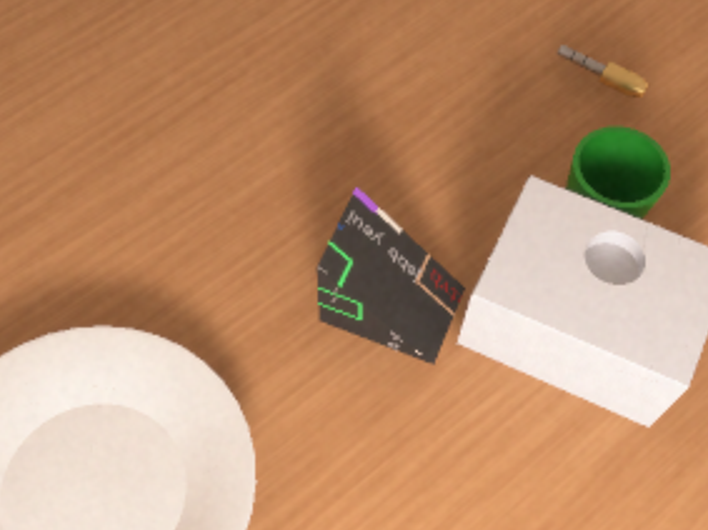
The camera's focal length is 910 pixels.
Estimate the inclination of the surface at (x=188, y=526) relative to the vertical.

around 64 deg

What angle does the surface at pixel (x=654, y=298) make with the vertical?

around 90 deg

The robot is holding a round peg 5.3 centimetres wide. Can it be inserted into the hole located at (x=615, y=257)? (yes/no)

no

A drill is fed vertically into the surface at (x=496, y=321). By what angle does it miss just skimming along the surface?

around 1 deg

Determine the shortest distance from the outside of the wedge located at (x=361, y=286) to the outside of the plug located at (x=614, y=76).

around 15.7 centimetres

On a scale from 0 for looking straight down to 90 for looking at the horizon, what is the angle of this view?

around 29 deg

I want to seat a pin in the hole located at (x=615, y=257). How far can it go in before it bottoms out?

around 1.1 centimetres

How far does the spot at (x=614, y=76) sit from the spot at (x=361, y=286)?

around 21.1 centimetres

